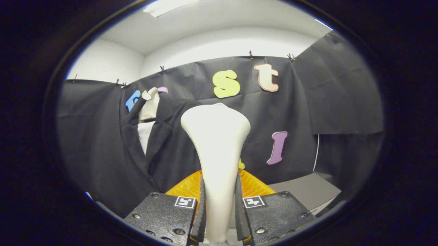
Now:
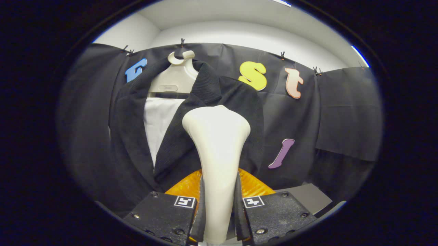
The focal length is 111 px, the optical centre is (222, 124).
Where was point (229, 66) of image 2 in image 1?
[204, 81]
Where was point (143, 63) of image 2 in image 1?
[137, 94]
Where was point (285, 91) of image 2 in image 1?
[259, 88]
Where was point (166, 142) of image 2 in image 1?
[148, 146]
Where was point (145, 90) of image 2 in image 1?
[136, 119]
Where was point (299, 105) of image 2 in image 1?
[281, 96]
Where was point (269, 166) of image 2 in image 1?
[267, 162]
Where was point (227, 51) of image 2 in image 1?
[199, 68]
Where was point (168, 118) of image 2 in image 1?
[148, 134]
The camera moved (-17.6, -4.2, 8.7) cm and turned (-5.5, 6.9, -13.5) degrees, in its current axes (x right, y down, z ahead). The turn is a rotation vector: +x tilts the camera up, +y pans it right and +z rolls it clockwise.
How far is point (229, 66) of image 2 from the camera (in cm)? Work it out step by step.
In image 1: (204, 81)
Lens distortion: too large to triangulate
Depth ≈ 62.9 cm
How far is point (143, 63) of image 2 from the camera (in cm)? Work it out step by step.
In image 1: (137, 94)
Lens distortion: too large to triangulate
Depth ≈ 56.4 cm
